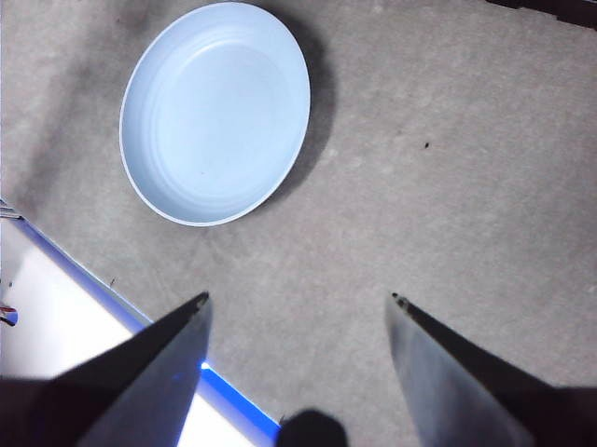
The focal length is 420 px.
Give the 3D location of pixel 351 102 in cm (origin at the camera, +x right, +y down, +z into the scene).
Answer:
(3.7, -9.9, 34.8)

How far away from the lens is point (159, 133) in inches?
16.31

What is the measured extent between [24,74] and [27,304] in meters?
0.277

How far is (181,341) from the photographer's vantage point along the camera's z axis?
0.102m

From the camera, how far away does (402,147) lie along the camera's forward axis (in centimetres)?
32.8

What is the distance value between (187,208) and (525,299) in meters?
0.285

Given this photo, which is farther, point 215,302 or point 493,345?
point 215,302

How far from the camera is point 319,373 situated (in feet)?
1.115

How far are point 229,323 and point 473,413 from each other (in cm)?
31.2

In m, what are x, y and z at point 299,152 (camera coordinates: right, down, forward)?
(-0.005, -0.061, 0.363)

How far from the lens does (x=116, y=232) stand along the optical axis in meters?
0.434

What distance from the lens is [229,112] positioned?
39.0 centimetres

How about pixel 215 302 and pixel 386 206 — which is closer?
pixel 386 206

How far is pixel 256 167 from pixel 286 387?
0.625 ft

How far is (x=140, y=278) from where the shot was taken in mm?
417

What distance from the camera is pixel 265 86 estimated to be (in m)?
0.377

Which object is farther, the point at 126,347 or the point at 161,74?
the point at 161,74

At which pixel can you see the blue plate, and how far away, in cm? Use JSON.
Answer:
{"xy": [216, 112], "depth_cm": 39.5}
